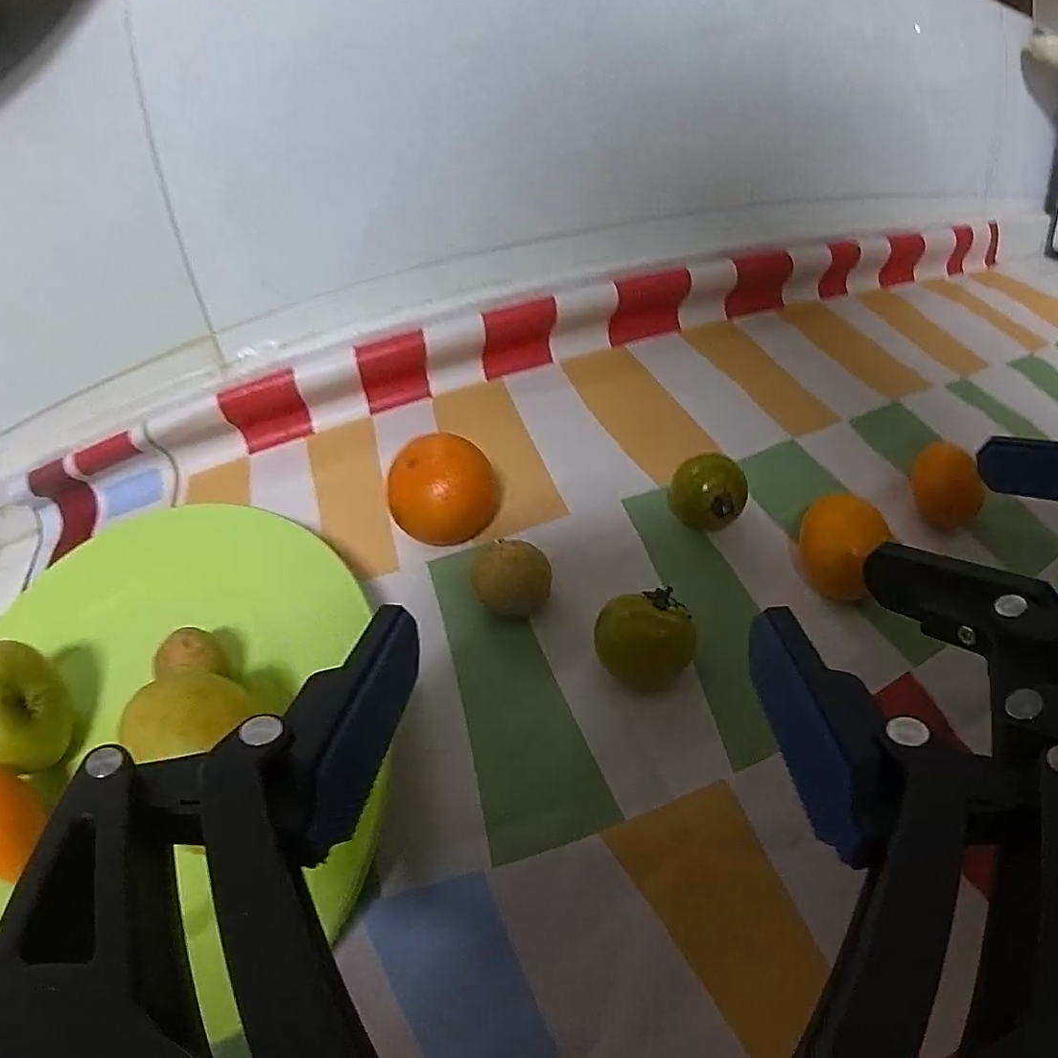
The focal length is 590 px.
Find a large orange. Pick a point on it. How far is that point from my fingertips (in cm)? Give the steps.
Where the fingertips would meet: pixel (581, 616), depth ~ 13.1 cm
Large orange: pixel (440, 487), depth ~ 20.2 cm
Ahead = object depth - fingertip depth = 20.2 - 13.1 = 7.1 cm
Right of the fingertips ~ -5.0 cm
Down from the fingertips ~ -2.6 cm
Distance = sqrt(ahead**2 + right**2 + down**2) = sqrt(7.1**2 + (-5.0)**2 + (-2.6)**2) = 9.1 cm
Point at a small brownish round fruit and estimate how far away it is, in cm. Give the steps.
Location: (511, 577)
Edges: (468, 579), (552, 579)
Size in the image = 552 - 468 = 84 px
True size ~ 2.7 cm
Distance = focal length * true size / size in the image = 590 * 2.7 / 84 = 19.0 cm
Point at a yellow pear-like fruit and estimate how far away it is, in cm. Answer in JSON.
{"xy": [182, 719], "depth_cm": 11.1}
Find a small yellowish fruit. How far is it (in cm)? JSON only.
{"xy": [194, 652], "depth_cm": 15.0}
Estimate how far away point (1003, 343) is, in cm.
31.0
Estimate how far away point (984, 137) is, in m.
0.352
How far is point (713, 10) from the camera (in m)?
0.239
